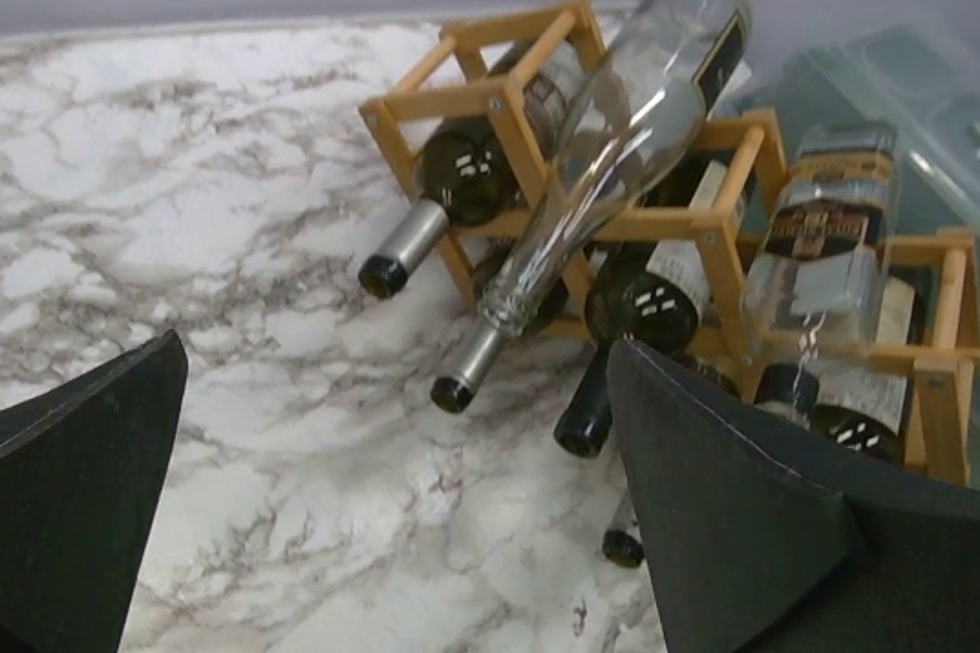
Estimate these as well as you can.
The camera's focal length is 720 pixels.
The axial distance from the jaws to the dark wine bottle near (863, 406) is 13 cm.
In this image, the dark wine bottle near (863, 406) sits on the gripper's right.
